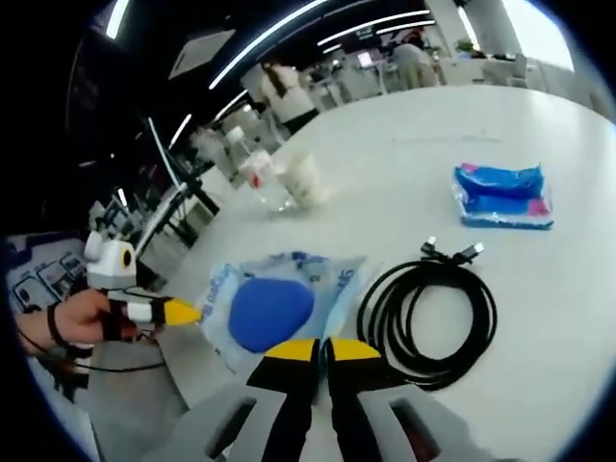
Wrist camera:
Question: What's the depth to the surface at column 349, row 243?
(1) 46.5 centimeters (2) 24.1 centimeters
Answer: 2

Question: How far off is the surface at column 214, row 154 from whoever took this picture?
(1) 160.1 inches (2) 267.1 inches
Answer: 1

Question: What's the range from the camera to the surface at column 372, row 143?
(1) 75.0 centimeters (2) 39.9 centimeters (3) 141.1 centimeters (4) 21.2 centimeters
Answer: 2

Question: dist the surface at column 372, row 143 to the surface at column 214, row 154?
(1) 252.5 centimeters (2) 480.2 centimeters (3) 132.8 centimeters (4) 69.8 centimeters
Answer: 2

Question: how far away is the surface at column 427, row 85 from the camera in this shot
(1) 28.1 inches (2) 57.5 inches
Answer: 2

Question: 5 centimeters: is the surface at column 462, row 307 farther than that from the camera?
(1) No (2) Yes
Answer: 2

